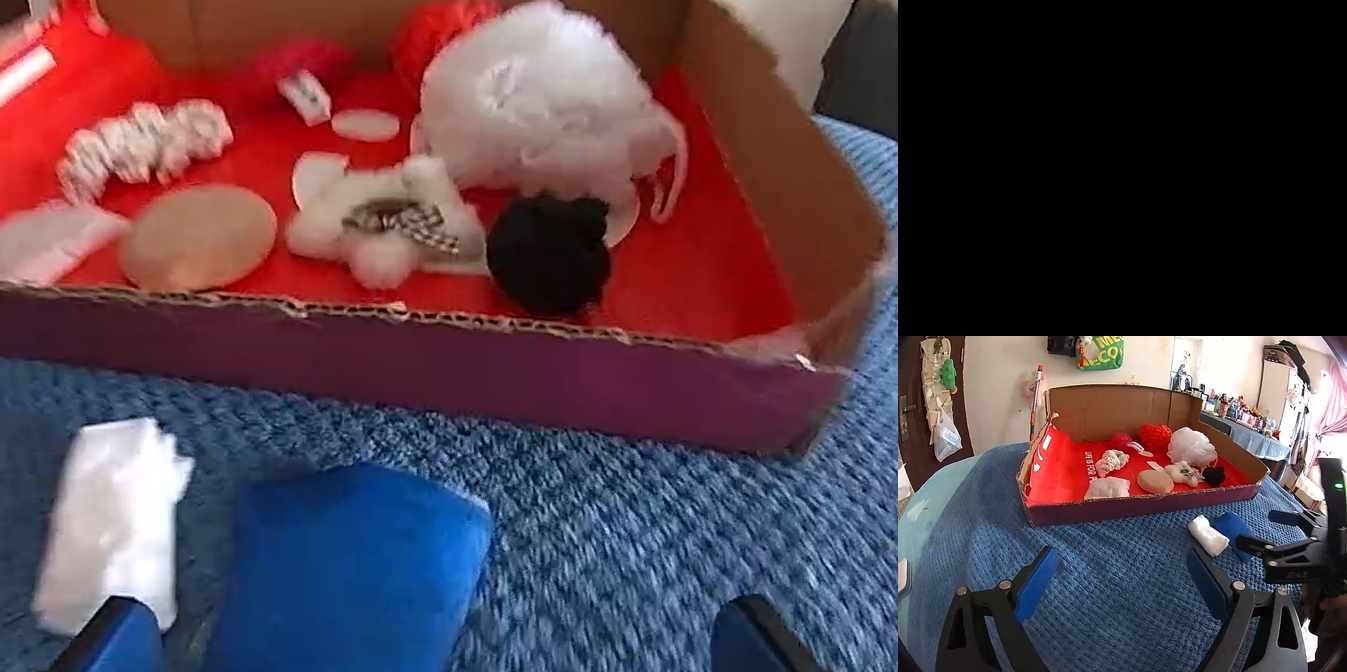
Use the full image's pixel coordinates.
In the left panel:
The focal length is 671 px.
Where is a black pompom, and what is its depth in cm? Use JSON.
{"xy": [547, 254], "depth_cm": 18.1}
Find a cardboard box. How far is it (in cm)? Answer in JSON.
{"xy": [324, 353], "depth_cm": 14.9}
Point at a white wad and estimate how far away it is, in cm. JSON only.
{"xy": [122, 538], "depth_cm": 12.7}
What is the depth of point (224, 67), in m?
0.352
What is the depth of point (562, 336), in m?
0.128
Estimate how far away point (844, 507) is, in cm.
14.9
